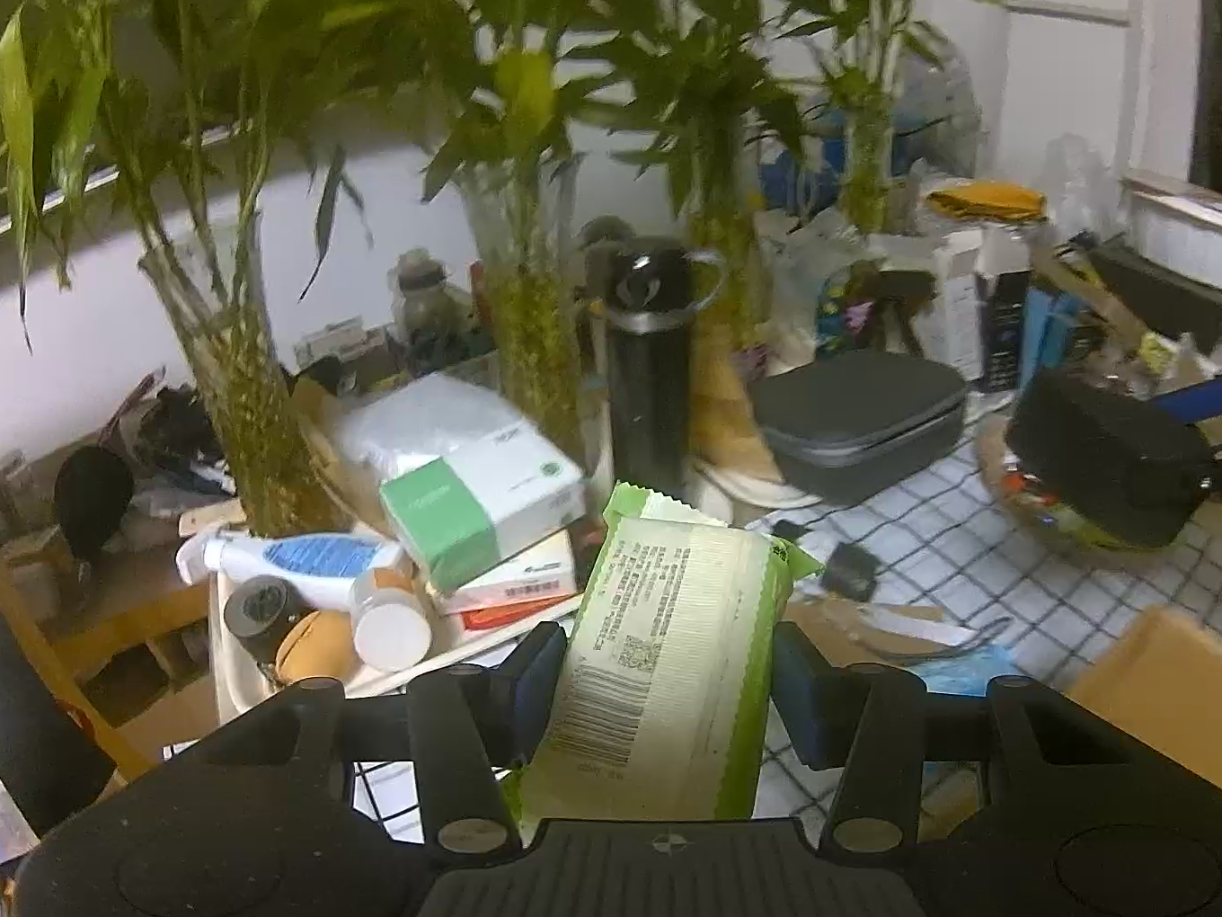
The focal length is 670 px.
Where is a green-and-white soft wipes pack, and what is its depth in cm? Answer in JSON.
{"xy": [661, 698], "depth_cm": 12.9}
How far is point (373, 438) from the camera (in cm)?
53.2
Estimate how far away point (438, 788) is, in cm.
6.4
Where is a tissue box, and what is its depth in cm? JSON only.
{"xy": [466, 511], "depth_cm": 44.8}
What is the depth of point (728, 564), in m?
0.149
